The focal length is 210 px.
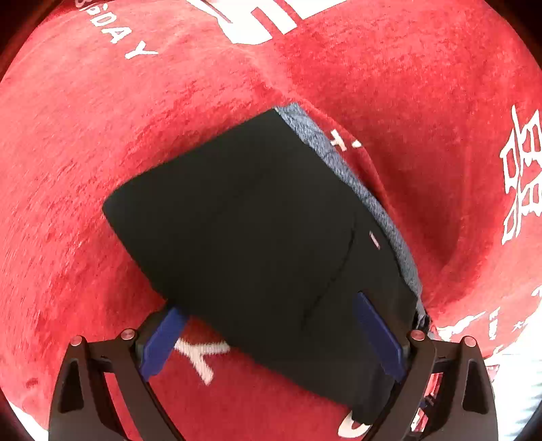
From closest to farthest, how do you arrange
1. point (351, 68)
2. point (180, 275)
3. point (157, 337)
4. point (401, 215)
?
point (157, 337)
point (180, 275)
point (351, 68)
point (401, 215)

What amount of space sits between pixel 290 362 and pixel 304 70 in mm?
286

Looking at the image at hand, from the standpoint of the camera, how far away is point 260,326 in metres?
0.122

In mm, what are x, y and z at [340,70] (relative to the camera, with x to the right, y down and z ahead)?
(83, -187, 180)

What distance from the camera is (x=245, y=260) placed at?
0.412ft

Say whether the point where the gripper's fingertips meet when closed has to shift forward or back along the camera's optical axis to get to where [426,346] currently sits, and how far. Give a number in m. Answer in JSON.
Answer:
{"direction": "back", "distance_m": 0.074}

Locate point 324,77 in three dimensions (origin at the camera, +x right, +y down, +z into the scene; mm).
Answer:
(64, -178, 190)

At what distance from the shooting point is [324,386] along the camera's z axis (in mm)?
135

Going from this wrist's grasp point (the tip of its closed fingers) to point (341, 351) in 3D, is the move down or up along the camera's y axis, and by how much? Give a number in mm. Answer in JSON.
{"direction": "down", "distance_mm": 63}

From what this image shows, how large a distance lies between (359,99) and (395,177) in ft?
0.353

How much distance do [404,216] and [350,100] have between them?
0.560 ft

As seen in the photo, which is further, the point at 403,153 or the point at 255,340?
the point at 403,153

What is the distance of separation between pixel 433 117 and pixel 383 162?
0.092m

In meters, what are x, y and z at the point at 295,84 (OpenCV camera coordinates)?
(0.029, -0.163, 0.191)

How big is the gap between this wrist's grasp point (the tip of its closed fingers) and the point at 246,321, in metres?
0.027

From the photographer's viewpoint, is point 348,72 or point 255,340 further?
point 348,72

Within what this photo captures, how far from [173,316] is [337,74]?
27.3cm

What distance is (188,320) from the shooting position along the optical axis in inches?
4.28

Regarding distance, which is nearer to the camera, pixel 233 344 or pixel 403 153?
pixel 233 344

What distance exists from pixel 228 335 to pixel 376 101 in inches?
10.58

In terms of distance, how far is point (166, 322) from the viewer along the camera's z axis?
7.9 centimetres

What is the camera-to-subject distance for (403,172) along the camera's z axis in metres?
0.218

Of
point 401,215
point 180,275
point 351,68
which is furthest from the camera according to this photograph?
point 401,215

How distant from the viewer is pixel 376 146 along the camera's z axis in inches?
8.49

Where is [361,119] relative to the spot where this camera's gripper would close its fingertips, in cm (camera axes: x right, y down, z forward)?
(10.9, -16.6, 7.4)

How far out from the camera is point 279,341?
0.126 meters

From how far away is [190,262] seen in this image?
0.356 feet
